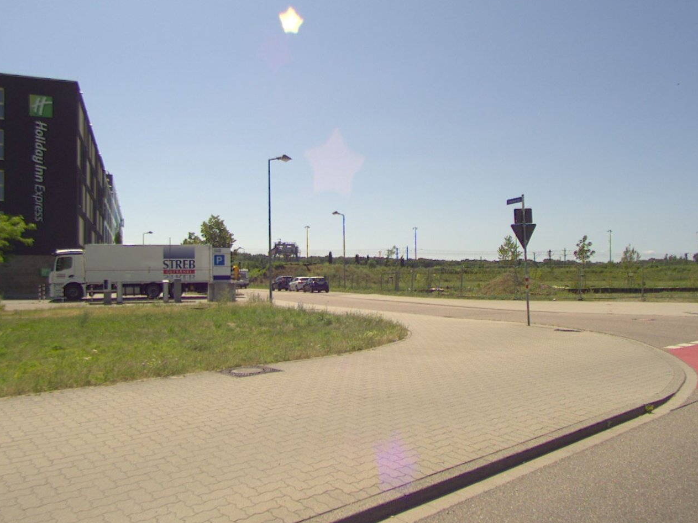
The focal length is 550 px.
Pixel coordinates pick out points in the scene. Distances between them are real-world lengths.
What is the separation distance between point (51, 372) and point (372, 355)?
4841 millimetres

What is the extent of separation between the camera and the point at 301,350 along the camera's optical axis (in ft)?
31.2

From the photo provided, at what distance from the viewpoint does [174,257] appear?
112 feet

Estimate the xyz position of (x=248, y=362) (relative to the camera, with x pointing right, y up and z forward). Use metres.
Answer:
(-1.53, -1.47, 8.24)

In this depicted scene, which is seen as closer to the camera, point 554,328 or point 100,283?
point 554,328

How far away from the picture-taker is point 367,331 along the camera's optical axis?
12714mm

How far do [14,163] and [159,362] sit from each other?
41.0 meters

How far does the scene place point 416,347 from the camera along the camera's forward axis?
34.3 ft

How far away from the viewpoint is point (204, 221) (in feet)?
133

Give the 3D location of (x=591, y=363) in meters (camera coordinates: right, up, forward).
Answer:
(3.99, -1.62, 9.23)

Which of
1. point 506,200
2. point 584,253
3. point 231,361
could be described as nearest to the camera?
point 231,361

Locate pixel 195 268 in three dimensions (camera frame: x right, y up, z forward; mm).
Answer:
(-9728, -427, 34365)

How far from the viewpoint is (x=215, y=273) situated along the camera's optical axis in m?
30.7

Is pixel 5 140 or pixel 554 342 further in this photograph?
pixel 5 140

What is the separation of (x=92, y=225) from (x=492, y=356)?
55966 mm

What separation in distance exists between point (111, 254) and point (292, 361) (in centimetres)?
2787

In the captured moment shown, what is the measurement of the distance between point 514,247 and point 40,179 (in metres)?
48.2

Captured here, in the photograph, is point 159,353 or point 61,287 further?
point 61,287

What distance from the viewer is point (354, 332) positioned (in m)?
12.8

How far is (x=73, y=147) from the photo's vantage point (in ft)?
138

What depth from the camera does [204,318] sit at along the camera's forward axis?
57.8 ft

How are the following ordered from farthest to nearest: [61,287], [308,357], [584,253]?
[584,253] → [61,287] → [308,357]

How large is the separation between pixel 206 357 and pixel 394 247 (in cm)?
5954
